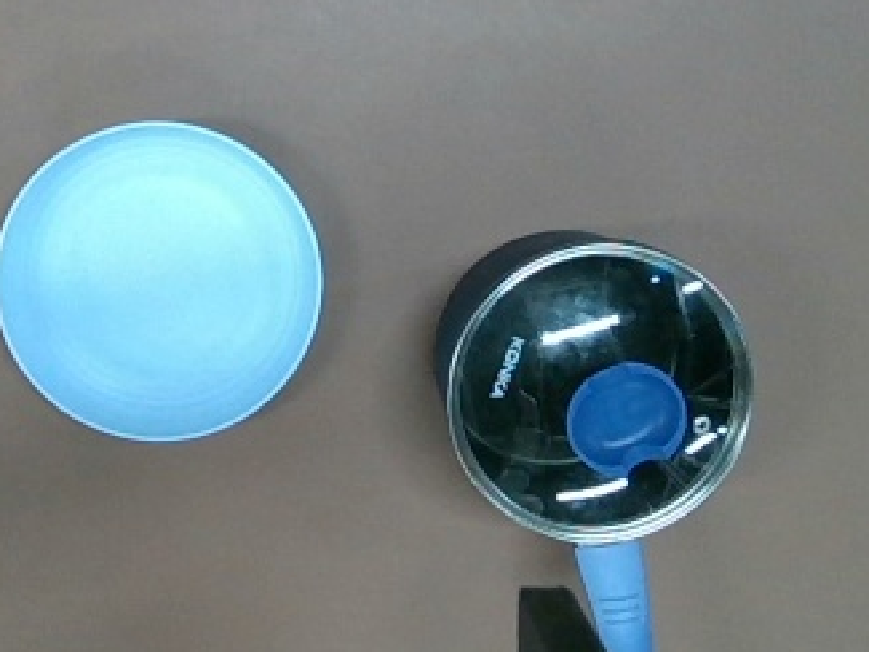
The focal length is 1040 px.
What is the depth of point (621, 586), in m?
0.601
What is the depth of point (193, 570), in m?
0.680
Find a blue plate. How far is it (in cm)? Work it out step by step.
Location: (159, 276)
Edge pixels: (157, 121), (157, 442)
Size in the image = 442 - 121 = 321 px
Actual size: about 20.0 cm
Depth = focal length * actual size / size in the image = 1040 * 20.0 / 321 = 64.8 cm
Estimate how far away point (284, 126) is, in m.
0.643
